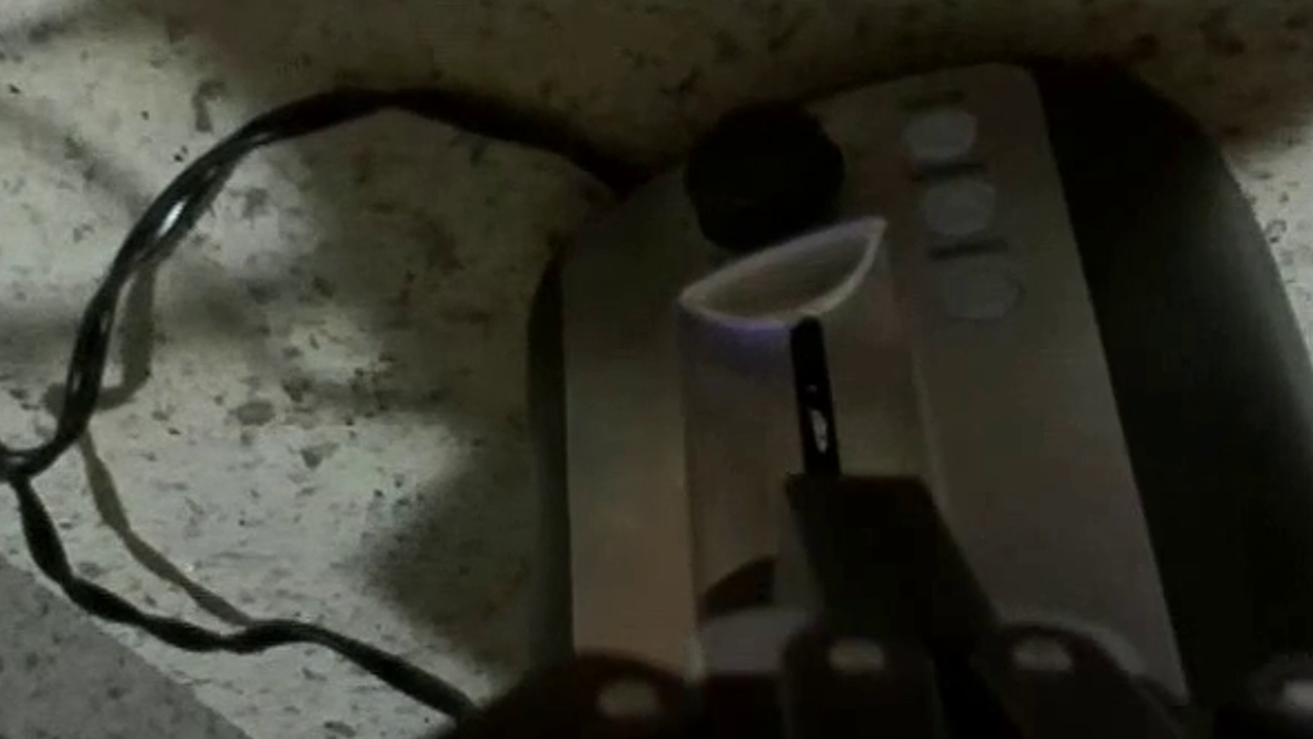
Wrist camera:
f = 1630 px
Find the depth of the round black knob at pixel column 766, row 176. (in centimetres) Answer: It's about 29.7 cm away.
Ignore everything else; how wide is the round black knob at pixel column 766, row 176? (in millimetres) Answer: Something like 29 mm.
